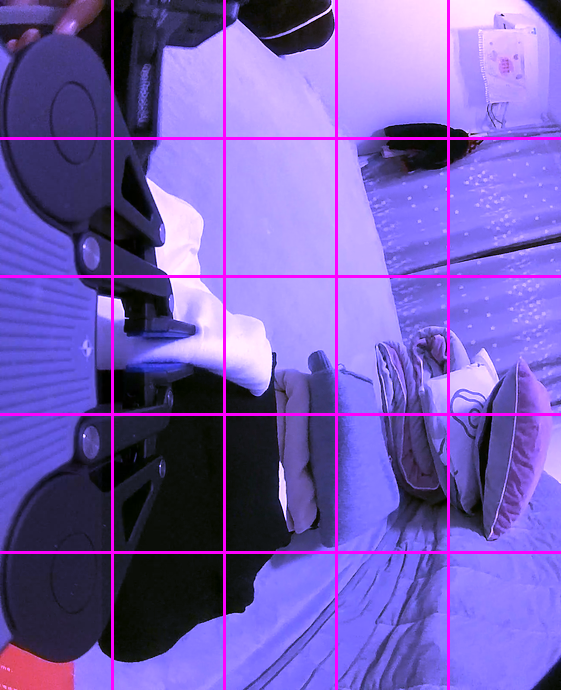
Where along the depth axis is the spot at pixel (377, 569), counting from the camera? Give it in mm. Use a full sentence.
The estimated depth of the spot at pixel (377, 569) from the camera is 450 millimetres.
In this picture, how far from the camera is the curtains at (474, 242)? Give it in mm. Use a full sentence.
The camera sees the curtains at (474, 242) at a depth of 2057 millimetres.
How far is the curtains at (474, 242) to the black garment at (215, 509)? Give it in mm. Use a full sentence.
Between the curtains at (474, 242) and the black garment at (215, 509), the distance is 2716 millimetres.
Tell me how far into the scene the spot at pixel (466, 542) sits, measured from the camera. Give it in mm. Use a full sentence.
The spot at pixel (466, 542) is at a depth of 469 millimetres.
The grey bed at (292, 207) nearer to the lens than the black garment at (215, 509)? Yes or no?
No
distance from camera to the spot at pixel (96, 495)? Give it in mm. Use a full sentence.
Along the camera's viewing axis, the spot at pixel (96, 495) is 54 millimetres out.
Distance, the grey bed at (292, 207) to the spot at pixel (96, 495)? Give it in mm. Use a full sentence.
A string stretched from the grey bed at (292, 207) to the spot at pixel (96, 495) would measure 601 millimetres.
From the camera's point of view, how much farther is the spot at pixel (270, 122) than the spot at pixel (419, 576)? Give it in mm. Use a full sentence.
Along the optical axis, the spot at pixel (270, 122) is offset behind the spot at pixel (419, 576) by 182 millimetres.
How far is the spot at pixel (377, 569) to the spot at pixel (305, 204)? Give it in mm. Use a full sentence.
As the crow flies, the spot at pixel (377, 569) to the spot at pixel (305, 204) is 740 millimetres.
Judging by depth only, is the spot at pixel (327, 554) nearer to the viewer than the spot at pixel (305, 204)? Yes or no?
Yes
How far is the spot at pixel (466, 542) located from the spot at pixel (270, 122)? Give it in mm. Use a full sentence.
The spot at pixel (270, 122) lies at a distance from the spot at pixel (466, 542) of about 999 millimetres.
